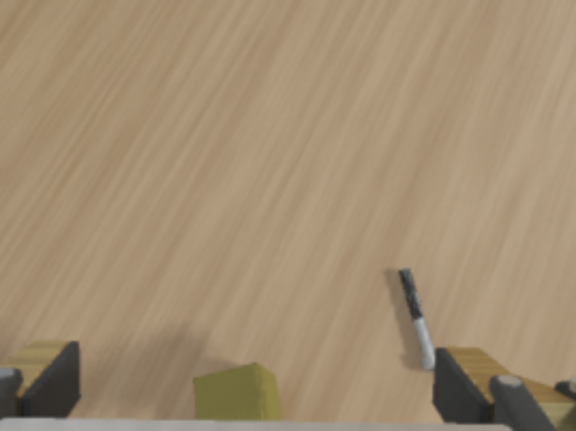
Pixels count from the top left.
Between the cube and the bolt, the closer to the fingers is the cube.
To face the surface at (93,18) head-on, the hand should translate 12.1 cm left and 13.8 cm up.
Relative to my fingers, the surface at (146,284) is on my left.
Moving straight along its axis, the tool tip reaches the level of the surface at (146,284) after 15.5 cm.
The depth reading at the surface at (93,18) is 41.6 cm.
